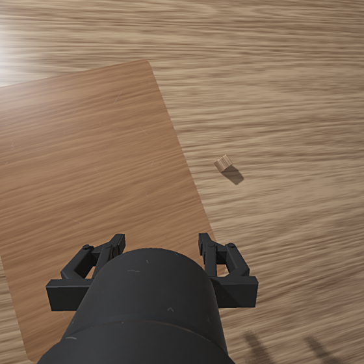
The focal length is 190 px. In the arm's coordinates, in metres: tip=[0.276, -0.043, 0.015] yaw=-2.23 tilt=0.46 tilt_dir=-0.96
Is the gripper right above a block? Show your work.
Block: pixel (223, 163)
Where the gripper would land: (157, 228)
Offset right in the image ~ 0.096 m
Offset up in the image ~ 0.093 m
Image right, in the arm's axes = (cos(yaw), sin(yaw)) = (cos(-2.23), sin(-2.23)) = (-0.612, -0.790)
Image up, in the arm's axes = (-sin(yaw), cos(yaw)) = (0.790, -0.612)
Move = offset right * image right + offset up * image up = 0.096 * (-0.612, -0.790) + 0.093 * (0.790, -0.612) = (0.015, -0.133) m
Target = tip + move = (0.276, -0.043) + (0.015, -0.133) = (0.291, -0.176) m
Length of the move = sqrt(0.015**2 + (-0.133)**2) = 0.134 m
Lined up (within 0.02 m)? 0.134 >= 0.02, so no
